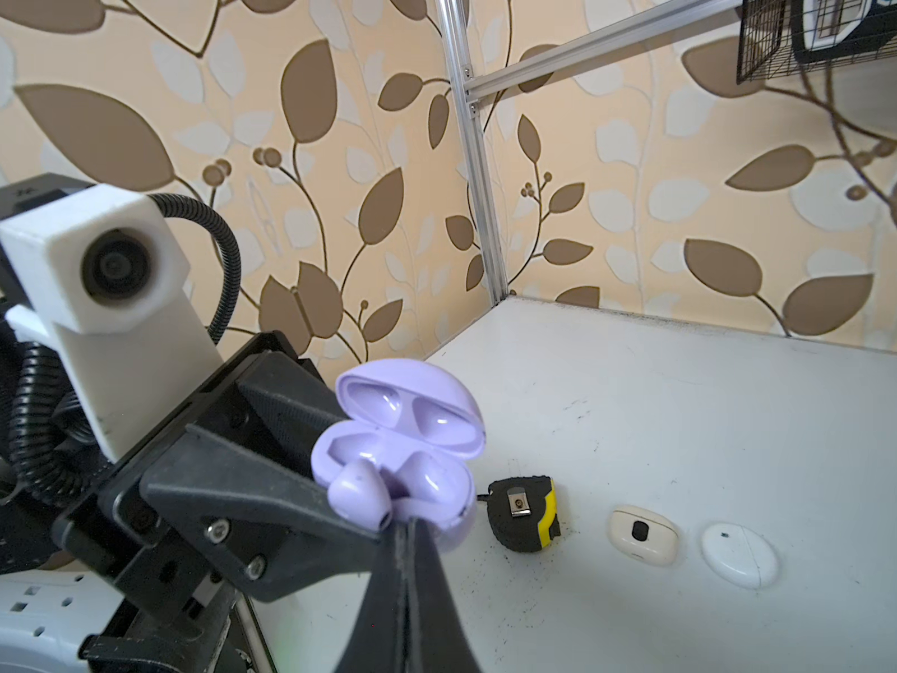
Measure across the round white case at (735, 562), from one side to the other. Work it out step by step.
Actual size ≈ 4.6 cm
Edges: (727, 580), (752, 530)
Size in pixels = √((752 - 727)² + (580 - 530)²) = 56 px
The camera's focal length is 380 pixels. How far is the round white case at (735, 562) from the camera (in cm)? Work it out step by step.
Depth = focal length · actual size / size in pixels = 380 · 4.6 / 56 = 31.2 cm
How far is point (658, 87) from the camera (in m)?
0.547
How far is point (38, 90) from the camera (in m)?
0.420
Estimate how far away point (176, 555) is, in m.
0.131
